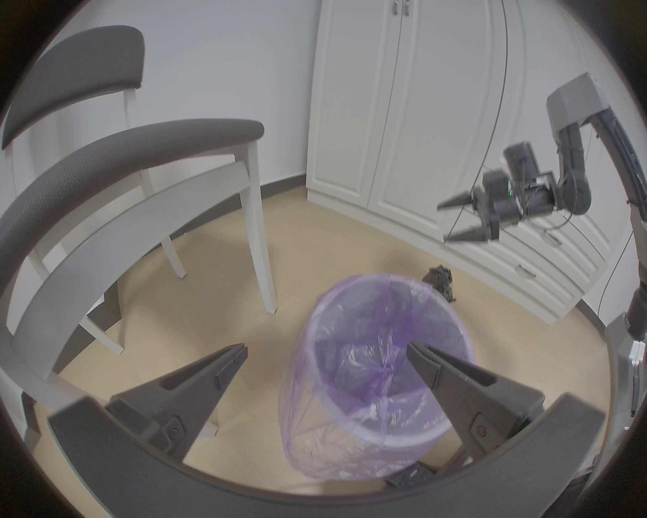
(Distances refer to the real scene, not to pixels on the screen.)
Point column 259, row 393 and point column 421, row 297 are 37.2 cm apart.
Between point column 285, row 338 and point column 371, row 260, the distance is 43.6 cm.
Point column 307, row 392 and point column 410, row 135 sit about 80.7 cm from each other.
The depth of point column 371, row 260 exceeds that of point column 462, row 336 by 48.4 cm.
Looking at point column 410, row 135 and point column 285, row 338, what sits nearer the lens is point column 285, row 338.
